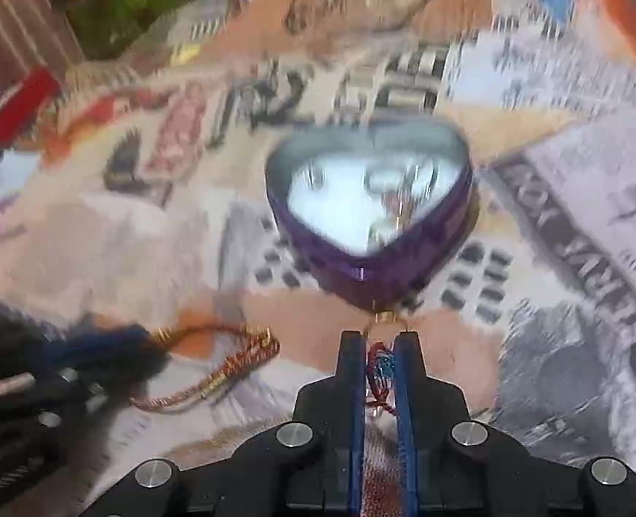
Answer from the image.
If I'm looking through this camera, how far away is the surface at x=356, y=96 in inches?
About 11 inches
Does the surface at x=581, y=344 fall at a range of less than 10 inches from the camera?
Yes
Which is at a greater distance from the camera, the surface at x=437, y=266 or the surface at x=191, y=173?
The surface at x=191, y=173
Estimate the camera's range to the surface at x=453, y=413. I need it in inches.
About 3 inches
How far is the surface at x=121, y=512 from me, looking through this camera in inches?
About 2 inches
